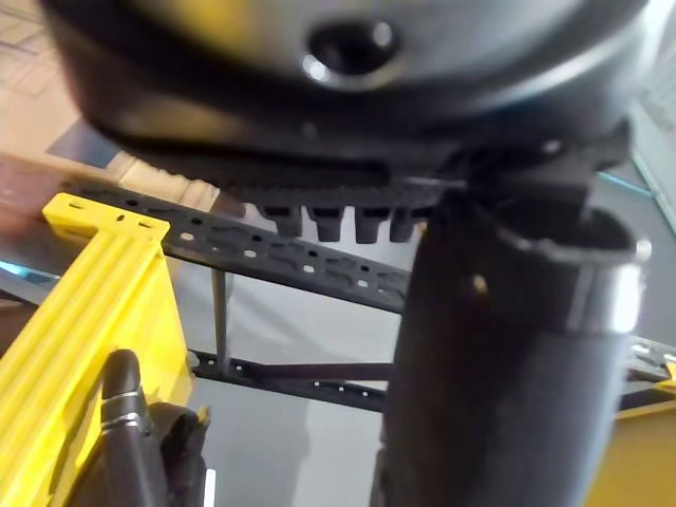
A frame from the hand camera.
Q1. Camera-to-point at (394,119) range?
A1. Around 1.7 inches

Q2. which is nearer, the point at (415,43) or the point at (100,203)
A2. The point at (415,43)

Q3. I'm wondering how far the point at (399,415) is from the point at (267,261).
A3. Around 10.6 inches

